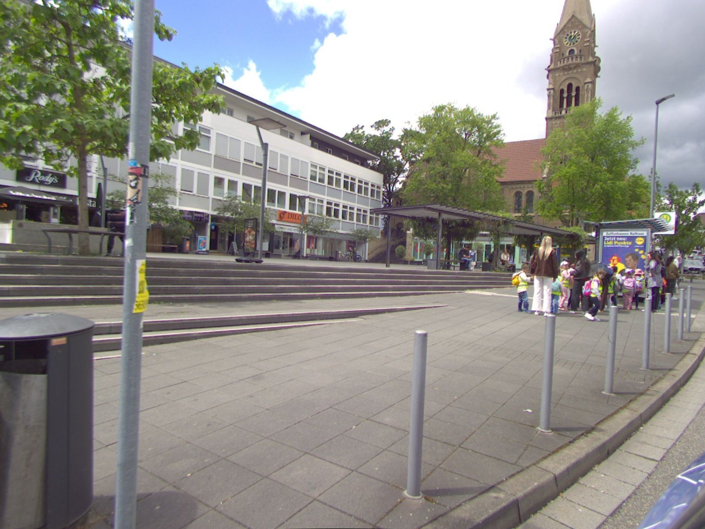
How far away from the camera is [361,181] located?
54.9 metres

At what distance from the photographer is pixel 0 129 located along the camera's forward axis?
7581 millimetres

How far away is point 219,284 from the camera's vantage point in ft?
30.4

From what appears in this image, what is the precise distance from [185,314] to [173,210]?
21955 millimetres

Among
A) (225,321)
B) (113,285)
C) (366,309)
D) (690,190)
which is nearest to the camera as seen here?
(225,321)

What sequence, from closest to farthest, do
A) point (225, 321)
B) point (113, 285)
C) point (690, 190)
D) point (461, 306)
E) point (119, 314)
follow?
point (119, 314) < point (225, 321) < point (113, 285) < point (461, 306) < point (690, 190)

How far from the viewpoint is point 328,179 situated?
4705cm

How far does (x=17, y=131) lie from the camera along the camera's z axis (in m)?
7.27

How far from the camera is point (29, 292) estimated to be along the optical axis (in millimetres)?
6982

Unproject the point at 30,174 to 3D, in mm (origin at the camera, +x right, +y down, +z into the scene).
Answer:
(-18054, -4838, 23973)

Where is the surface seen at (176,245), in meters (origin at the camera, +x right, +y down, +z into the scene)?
(-11.01, -1.16, 26.98)

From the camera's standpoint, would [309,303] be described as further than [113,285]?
Yes

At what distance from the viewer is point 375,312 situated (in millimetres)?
9496

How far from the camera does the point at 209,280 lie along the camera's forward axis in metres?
9.45

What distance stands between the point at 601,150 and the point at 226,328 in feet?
162

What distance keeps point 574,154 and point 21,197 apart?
4682 cm

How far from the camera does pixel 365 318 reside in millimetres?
8794

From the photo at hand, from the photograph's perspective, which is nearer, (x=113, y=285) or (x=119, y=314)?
(x=119, y=314)

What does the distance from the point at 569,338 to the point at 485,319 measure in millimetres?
1828

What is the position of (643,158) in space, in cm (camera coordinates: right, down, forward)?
(3052, -1077, 4671)

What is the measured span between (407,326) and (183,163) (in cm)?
2914

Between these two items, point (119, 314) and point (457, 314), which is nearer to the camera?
point (119, 314)

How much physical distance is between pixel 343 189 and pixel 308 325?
42.8 metres
